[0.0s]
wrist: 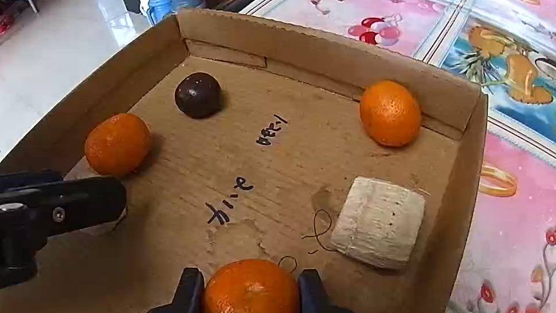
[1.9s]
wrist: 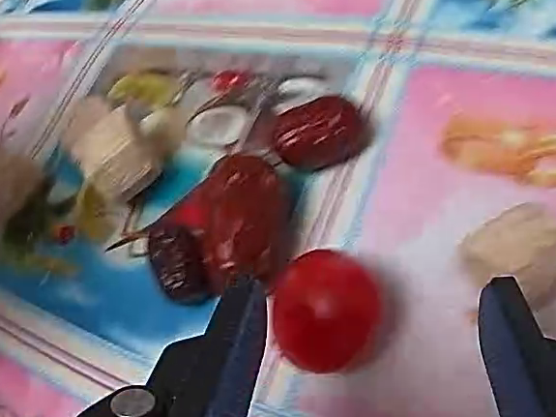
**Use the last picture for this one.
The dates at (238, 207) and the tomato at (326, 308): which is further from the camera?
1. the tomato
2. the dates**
2.

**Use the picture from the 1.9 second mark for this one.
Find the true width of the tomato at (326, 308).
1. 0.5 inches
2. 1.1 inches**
2.

